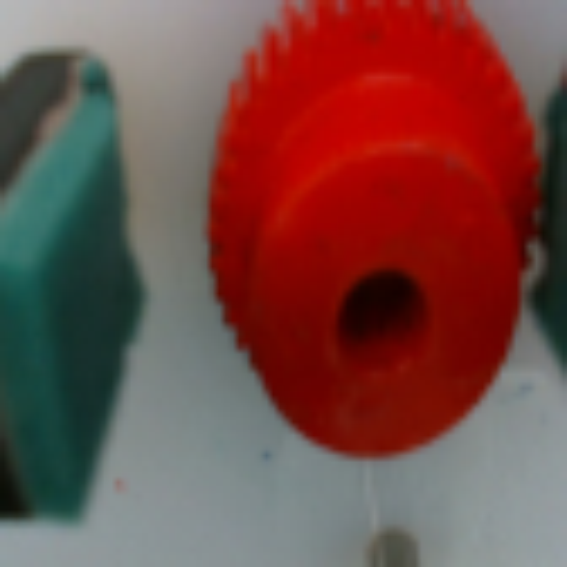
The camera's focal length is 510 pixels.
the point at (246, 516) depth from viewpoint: 27.5 centimeters
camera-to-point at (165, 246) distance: 21.6 centimeters
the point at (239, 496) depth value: 26.9 centimeters
